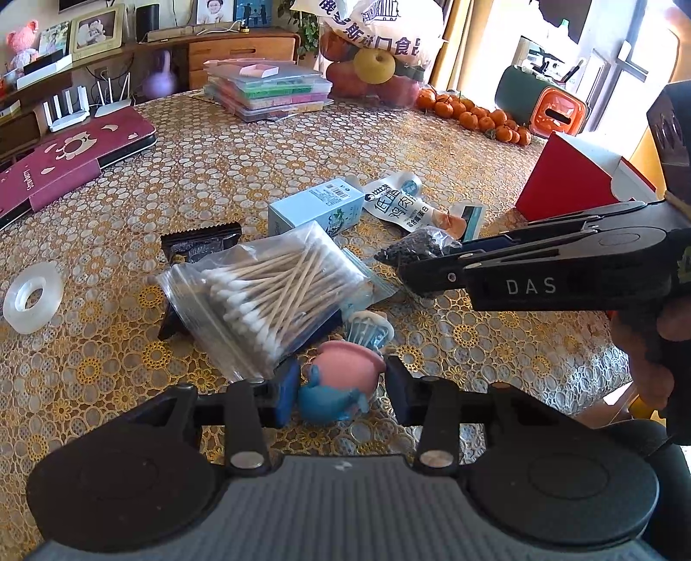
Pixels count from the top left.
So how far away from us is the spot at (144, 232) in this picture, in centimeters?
roughly 22 cm
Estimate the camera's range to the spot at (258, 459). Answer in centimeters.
roughly 6 cm
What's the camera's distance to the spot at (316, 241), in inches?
roughly 7 in
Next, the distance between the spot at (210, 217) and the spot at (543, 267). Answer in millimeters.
roughly 237 mm
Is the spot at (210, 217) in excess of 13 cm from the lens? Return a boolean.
true
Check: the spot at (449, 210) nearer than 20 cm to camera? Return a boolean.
false
